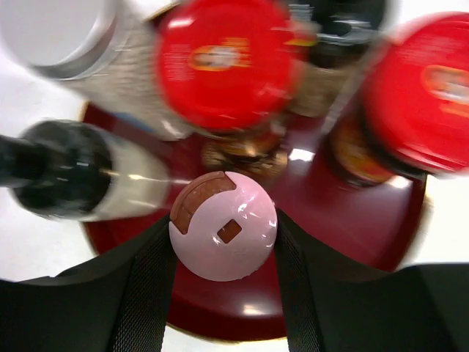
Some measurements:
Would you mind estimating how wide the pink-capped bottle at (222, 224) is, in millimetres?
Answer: 46
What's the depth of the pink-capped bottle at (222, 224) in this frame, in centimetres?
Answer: 11.7
